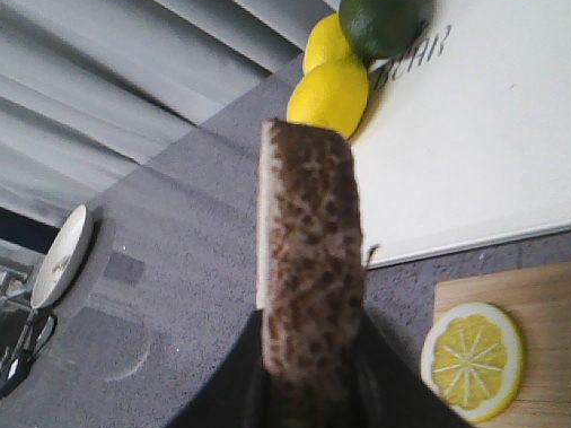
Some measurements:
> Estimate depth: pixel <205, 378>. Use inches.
Maybe 19.6 inches.
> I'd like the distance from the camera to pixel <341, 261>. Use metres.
Pixel <341, 261> sits about 0.092 metres away.
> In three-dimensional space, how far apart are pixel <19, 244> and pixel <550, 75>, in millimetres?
It comes to 1193 millimetres.
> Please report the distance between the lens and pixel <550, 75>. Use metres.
Depth: 0.334 metres.
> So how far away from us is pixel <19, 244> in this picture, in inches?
I'd say 49.4 inches.
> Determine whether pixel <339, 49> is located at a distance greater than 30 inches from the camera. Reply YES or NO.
NO
